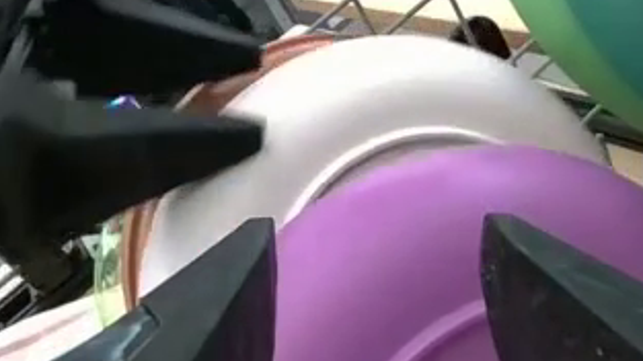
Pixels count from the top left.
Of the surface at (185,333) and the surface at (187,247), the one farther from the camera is the surface at (187,247).
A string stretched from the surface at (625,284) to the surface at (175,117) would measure 14.2 cm.
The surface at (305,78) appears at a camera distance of 21.5 cm.
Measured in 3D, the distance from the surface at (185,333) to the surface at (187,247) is 13.0 cm.
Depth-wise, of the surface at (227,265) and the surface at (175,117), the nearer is the surface at (227,265).
